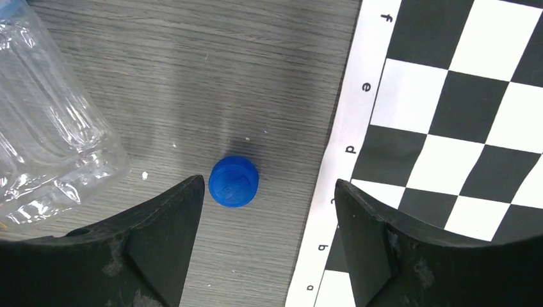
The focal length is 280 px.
Q: If the bottle at column 64, row 160 stays put and the blue cap at column 234, row 173 is nudged so they touch, which way is the blue cap at column 234, row 173 nudged, right or left, as the camera sees it?
A: left
Q: Rotate the picture 90 degrees clockwise. Does the bottle at column 64, row 160 end up below or above the blue cap at column 234, row 173?
A: above
Q: Is it false that the chessboard at column 436, row 142 sits left of the photo's centre?
A: yes
